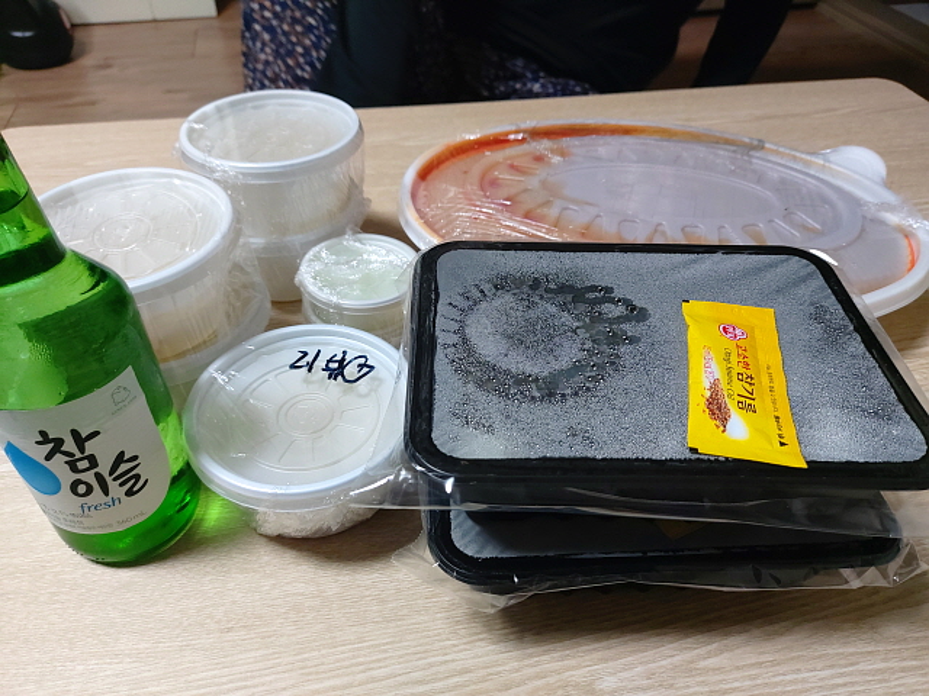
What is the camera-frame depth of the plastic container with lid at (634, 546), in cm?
33.7
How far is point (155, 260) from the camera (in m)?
0.325
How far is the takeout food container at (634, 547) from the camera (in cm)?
33.7
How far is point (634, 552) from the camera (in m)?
0.311
